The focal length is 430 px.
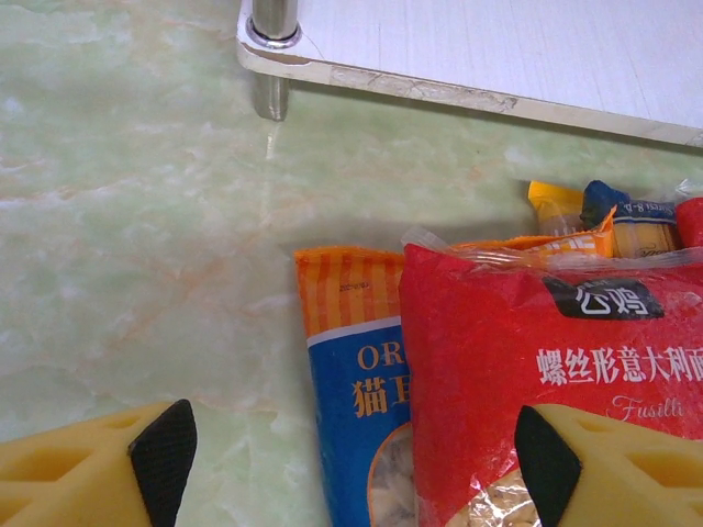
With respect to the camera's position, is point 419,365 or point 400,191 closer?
point 419,365

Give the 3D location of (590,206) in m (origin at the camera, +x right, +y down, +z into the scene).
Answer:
(0.148, -0.035, 0.266)

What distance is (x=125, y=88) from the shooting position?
0.29 meters

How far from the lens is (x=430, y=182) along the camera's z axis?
1.002ft

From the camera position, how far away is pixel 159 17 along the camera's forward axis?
31.8 centimetres

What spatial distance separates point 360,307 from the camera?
21.1 cm

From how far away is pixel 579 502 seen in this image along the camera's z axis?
71 millimetres

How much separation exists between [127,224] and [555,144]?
319 mm

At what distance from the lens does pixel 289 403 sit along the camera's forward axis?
0.23 metres

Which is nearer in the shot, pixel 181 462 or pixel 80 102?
pixel 181 462

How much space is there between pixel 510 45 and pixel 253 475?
0.30 meters

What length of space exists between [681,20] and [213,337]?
42.1cm

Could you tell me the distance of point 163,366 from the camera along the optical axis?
223 millimetres

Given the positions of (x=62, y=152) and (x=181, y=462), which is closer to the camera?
(x=181, y=462)

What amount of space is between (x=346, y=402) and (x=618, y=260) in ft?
0.51

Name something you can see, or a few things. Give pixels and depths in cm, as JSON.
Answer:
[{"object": "blue bag", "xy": [357, 384], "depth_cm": 19.4}]

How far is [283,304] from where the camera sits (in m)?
0.25

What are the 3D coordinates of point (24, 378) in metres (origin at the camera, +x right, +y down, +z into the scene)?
(-0.159, 0.056, 0.208)
